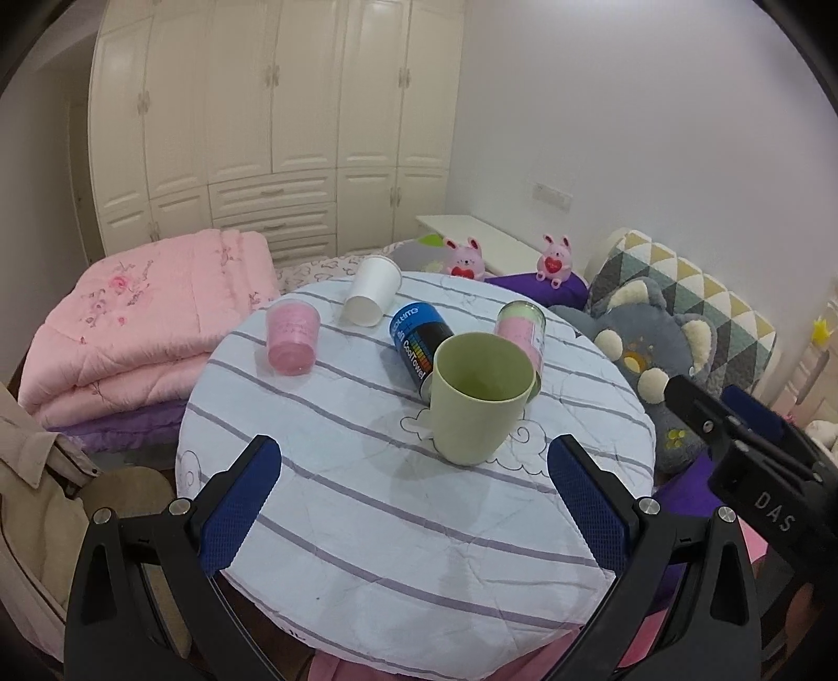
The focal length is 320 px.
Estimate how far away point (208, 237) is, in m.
1.160
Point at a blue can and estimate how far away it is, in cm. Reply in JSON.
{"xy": [417, 327], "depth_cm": 34.5}
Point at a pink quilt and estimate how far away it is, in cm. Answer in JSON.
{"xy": [182, 304], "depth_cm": 74.3}
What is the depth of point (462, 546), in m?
0.210
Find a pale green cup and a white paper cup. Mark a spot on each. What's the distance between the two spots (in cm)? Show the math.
Pale green cup: at (484, 376), depth ≈ 28.0 cm
White paper cup: at (376, 284), depth ≈ 42.2 cm
Offset across the image ≈ 15.5 cm
Depth offset = 42.2 - 28.0 = 14.2 cm
Straight-line distance = √(offset across the image² + depth offset²) = √(15.5² + 14.2²) = 21.0 cm
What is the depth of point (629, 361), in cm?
71.7
